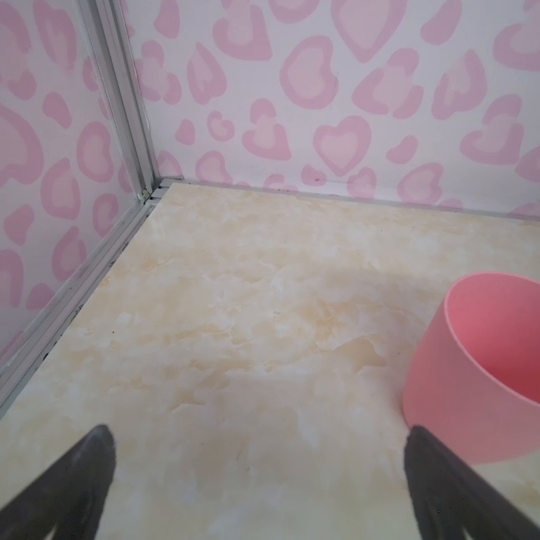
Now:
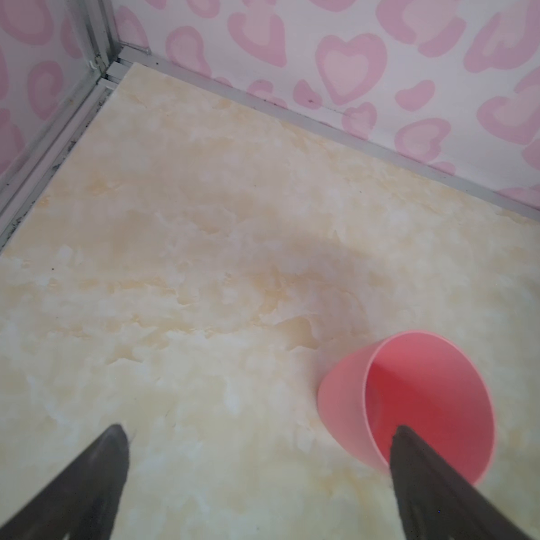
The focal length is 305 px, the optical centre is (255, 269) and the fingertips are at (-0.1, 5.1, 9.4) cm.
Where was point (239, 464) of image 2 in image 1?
[334, 506]
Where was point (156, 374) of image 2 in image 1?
[221, 415]
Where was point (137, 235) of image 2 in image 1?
[187, 294]
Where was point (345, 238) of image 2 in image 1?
[380, 266]
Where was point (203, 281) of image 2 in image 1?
[254, 322]
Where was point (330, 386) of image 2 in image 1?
[416, 391]
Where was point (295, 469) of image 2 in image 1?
[403, 502]
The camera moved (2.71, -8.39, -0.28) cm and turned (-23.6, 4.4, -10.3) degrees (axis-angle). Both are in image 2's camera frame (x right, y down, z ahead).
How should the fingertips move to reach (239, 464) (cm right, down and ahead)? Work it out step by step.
Same point in image 1: (334, 506)
Lens distortion: small
Without the rotation = (334, 506) rotated by (23.6, -4.4, 10.3) degrees = (272, 351)
Shift in y = 351 - 464 = -113 px
Pixels from centre = 351 - 269 = 82 px
Depth = (focal length * move down - pixels from centre * move ahead) / shift = (305 * (-8.39) - 82 * (-0.28)) / (-113) = (-2558.95 - (-22.96)) / (-113) = -2535.99 / (-113) = 22.4 cm
Right of the camera: about -1.2 cm
Down from the camera: about 13.3 cm
From the fingertips = (right, down, depth) - fingertips = (-1.2, 13.3, 22.4) - (-0.1, 5.1, 9.4) = (-1.1, 8.2, 13.0) cm
If I closed now, would that point be between the fingertips? no
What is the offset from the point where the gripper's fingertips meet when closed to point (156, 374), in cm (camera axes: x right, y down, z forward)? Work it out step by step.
Same point in image 1: (221, 415)
Lens distortion: small
Without the rotation = (221, 415) rotated by (23.6, -4.4, 10.3) degrees = (188, 272)
Shift in y = 272 - 374 = -102 px
Pixels from centre = 272 - 269 = 3 px
Depth = (focal length * move down - pixels from centre * move ahead) / shift = (305 * (-8.39) - 3 * (-0.28)) / (-102) = (-2558.95 - (-0.84)) / (-102) = -2558.11 / (-102) = 25.1 cm
Right of the camera: about -8.1 cm
Down from the camera: about 8.1 cm
From the fingertips = (right, down, depth) - fingertips = (-8.1, 8.1, 25.1) - (-0.1, 5.1, 9.4) = (-8.0, 3.0, 15.7) cm
If I closed now, would that point be between the fingertips? no
